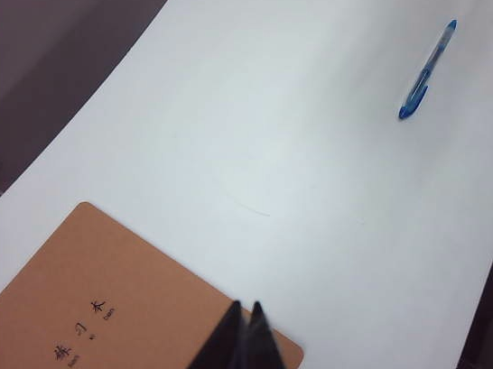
- Would you need to slide right to line up with the notebook? Reply YES or NO.
- NO
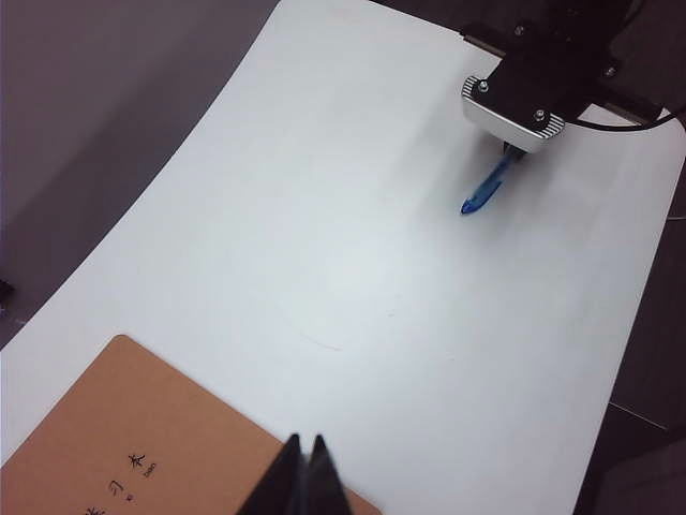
- Would you need to slide right to line up with the pen? Reply YES or NO.
- YES
